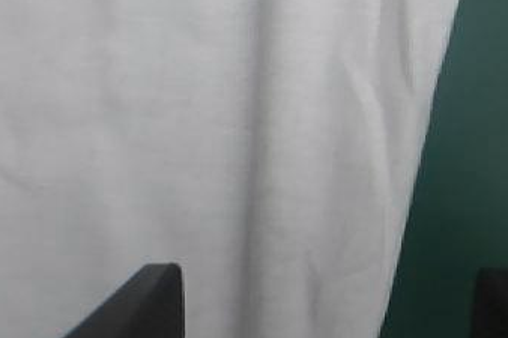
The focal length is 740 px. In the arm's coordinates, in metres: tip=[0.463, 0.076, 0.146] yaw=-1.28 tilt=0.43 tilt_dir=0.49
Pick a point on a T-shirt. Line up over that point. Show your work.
T-shirt: at (110, 26)
Spot straight below the gripper: (344, 269)
Offset right in the picture: about -0.060 m
Offset up in the picture: about 0.061 m
Picture right, in the arm's axes = (cos(yaw), sin(yaw)) = (cos(-1.28), sin(-1.28)) = (0.287, -0.958)
Picture up, in the arm's axes = (-sin(yaw), cos(yaw)) = (0.958, 0.287)
Move = offset right * picture right + offset up * picture up = -0.060 * (0.287, -0.958) + 0.061 * (0.958, 0.287) = (0.041, 0.075) m
New position = tip + move = (0.463, 0.076) + (0.041, 0.075) = (0.504, 0.151) m
Distance to move = sqrt(0.041^2 + 0.075^2) = 0.085 m
Lined up to begin with (within 0.02 m)? 0.085 >= 0.02, so no
